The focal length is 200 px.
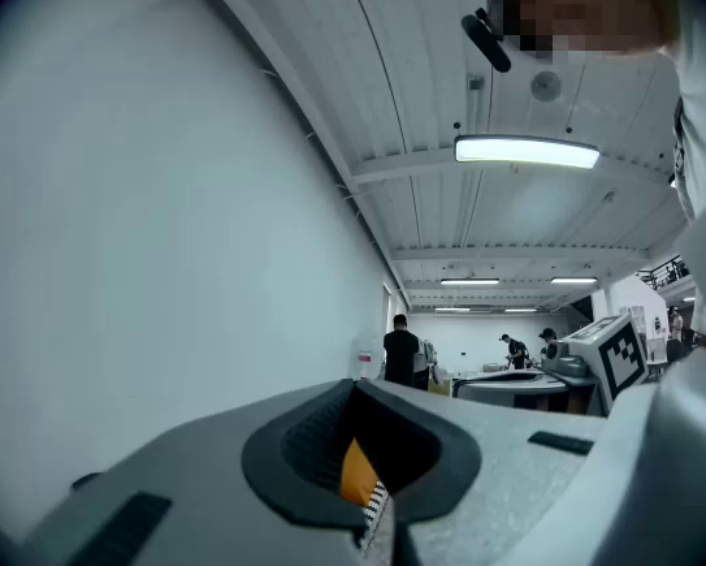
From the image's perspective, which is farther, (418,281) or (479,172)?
(418,281)

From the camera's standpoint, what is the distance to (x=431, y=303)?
17.295 feet

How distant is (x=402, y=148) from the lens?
1.585 meters

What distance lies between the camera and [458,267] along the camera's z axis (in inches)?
155.11

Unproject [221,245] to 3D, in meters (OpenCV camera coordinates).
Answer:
(-0.588, -0.171, 0.776)

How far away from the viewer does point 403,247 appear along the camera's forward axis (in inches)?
136.57

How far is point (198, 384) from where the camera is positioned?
62.1cm

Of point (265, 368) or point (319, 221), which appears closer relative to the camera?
point (265, 368)

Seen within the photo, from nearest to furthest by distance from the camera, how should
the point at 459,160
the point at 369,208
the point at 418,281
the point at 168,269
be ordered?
the point at 168,269 < the point at 459,160 < the point at 369,208 < the point at 418,281

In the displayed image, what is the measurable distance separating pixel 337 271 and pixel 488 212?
212.2 cm

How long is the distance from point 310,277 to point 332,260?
0.388 meters

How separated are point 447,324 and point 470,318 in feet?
2.264

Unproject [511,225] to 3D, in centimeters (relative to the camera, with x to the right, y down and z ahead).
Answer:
(230.5, -83.7, 235.4)

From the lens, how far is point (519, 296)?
4.529m

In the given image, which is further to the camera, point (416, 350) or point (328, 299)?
point (416, 350)

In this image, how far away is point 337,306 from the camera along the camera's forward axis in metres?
1.862

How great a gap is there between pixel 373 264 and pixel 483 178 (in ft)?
6.350

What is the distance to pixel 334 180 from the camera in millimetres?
1853

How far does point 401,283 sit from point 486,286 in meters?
2.259

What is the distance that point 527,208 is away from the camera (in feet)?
6.476

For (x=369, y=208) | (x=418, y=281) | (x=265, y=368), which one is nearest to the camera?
(x=265, y=368)

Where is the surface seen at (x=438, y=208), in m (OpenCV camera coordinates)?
(1.110, -0.962, 2.343)

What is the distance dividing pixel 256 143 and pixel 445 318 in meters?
5.800
